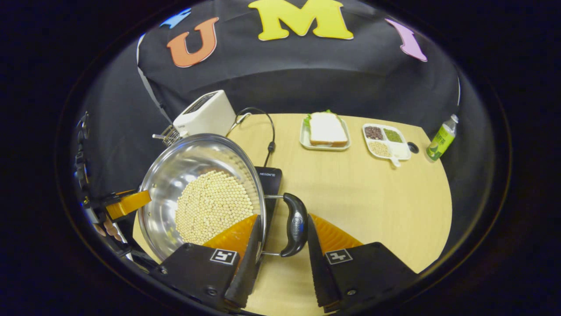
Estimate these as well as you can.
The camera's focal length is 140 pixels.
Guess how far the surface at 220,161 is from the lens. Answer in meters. 0.238 m.
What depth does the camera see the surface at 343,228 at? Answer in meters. 0.255 m.
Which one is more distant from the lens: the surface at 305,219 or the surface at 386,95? The surface at 386,95.
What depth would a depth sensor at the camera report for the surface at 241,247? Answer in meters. 0.082 m.
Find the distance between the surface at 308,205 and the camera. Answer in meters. 0.306 m.
